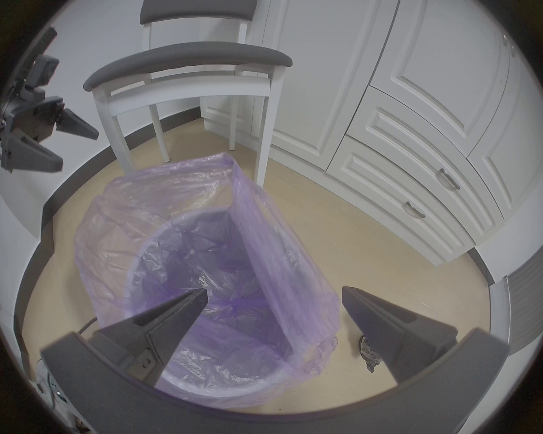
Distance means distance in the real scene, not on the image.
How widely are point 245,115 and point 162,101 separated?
1.664 ft

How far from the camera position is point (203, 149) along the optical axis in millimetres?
685

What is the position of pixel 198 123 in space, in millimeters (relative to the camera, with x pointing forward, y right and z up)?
(869, -519, 673)

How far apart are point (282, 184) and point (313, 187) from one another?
148mm

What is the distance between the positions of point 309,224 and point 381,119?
0.430 meters

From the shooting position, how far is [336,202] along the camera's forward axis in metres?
0.616

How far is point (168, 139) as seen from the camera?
70.8cm

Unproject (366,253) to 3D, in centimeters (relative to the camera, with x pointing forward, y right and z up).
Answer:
(48.7, 35.9, -13.6)

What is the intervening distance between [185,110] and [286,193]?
93.5cm

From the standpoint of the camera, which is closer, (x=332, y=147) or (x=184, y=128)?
(x=332, y=147)

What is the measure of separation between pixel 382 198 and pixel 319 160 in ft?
1.003

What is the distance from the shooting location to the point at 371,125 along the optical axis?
0.368 m

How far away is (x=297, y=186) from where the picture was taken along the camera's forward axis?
631 mm

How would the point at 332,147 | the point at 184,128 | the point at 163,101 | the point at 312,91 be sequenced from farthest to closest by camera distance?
the point at 184,128
the point at 332,147
the point at 312,91
the point at 163,101

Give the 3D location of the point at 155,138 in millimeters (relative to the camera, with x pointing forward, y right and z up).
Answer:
(691, -725, 490)

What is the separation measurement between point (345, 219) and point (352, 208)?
0.094 metres

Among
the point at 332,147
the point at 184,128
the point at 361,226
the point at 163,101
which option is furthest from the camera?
the point at 184,128

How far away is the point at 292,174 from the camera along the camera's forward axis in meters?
0.671

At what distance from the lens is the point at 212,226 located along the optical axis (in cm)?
21.4

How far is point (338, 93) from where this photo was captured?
1.171 ft

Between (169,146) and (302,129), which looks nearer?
(302,129)

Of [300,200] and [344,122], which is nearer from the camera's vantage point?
[344,122]

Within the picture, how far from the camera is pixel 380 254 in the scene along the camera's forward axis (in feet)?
1.615
